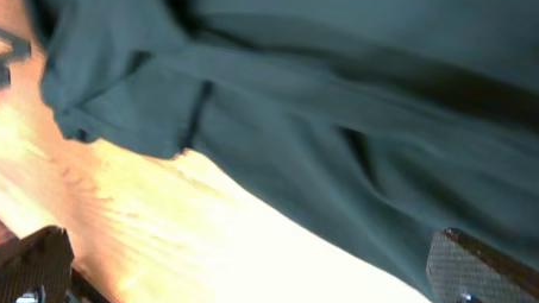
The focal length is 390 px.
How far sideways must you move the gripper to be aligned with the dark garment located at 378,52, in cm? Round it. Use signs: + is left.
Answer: -7
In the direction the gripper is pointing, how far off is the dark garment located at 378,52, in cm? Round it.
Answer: 12
